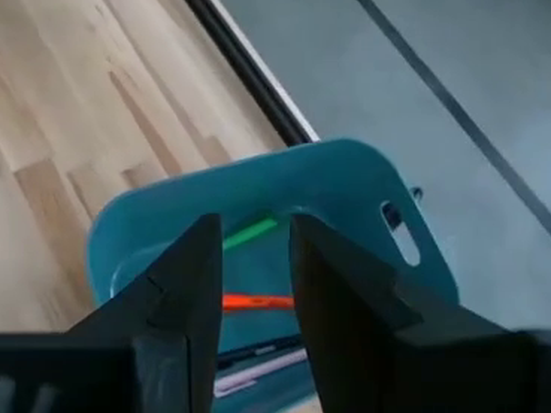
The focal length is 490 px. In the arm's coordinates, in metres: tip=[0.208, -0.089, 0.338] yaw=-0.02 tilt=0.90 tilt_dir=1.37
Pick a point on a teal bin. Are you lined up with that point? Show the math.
Teal bin: at (327, 179)
Going straight down, the gripper lands at: (134, 373)
Gap right in the image ≈ 0.167 m
Gap up in the image ≈ 0.171 m
Image right, in the arm's axes = (cos(yaw), sin(yaw)) = (cos(-0.02), sin(-0.02)) = (1.000, -0.020)
Image up, in the arm's axes = (-sin(yaw), cos(yaw)) = (0.020, 1.000)
Move = gap right × image right + gap up × image up = 0.167 × (1.000, -0.020) + 0.171 × (0.020, 1.000) = (0.170, 0.168) m
Target = tip + move = (0.208, -0.089) + (0.170, 0.168) = (0.378, 0.079) m
Length of the move = √(0.170² + 0.168²) = 0.239 m
Lined up (within 0.02 m)? 0.239 ≥ 0.02, so no
